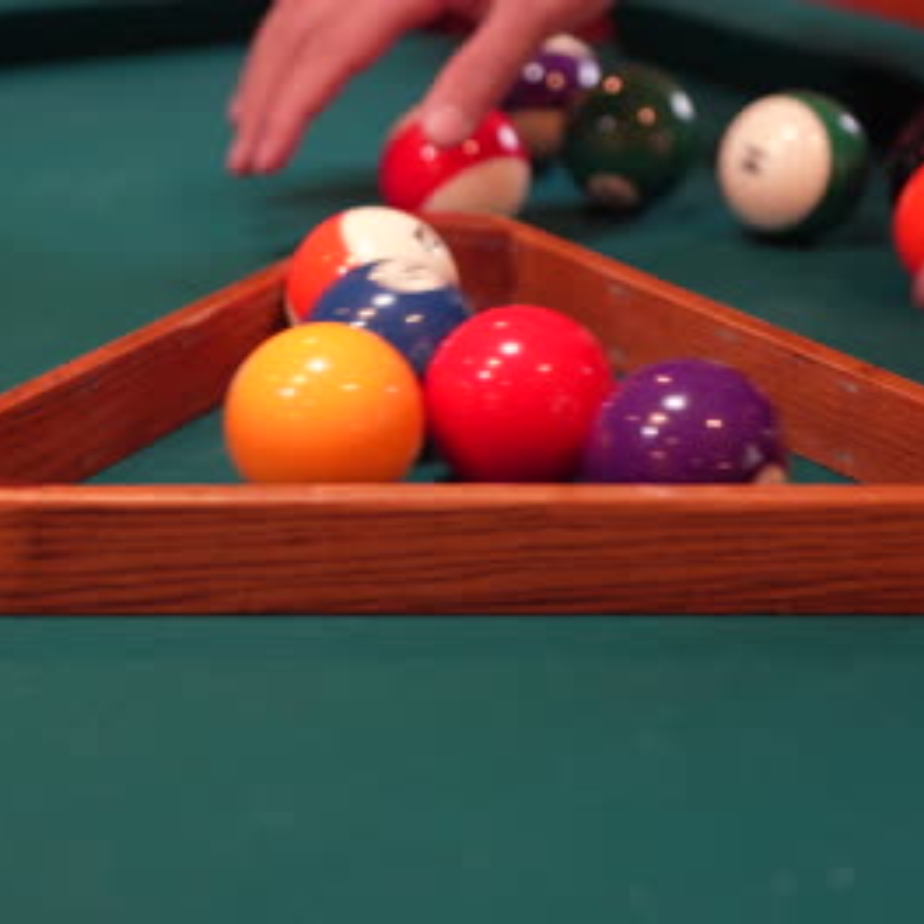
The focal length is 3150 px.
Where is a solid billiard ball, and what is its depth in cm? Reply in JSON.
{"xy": [684, 428], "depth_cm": 89.9}
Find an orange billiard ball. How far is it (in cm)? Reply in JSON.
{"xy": [323, 407], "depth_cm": 91.8}
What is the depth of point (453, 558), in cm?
85.7
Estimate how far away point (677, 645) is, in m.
0.843
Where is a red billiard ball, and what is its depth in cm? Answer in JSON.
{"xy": [516, 393], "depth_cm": 93.6}
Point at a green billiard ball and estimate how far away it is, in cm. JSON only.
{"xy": [792, 166], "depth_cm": 121.1}
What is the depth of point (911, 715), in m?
0.803
